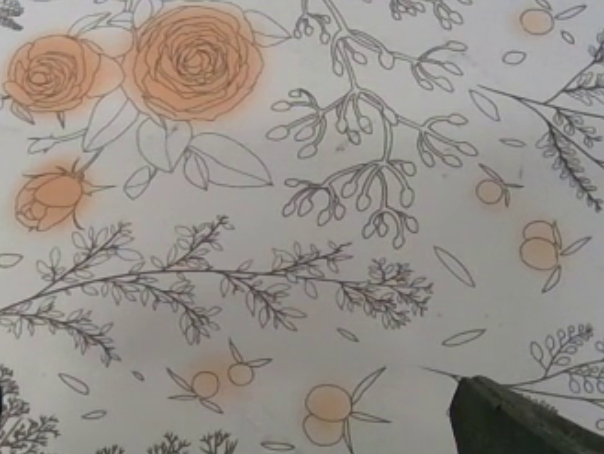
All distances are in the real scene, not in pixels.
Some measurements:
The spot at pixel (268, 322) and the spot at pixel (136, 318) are 34 mm apart.
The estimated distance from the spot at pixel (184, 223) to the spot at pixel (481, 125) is 84 mm.
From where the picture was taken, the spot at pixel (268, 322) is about 181 mm away.
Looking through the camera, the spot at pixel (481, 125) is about 203 mm away.
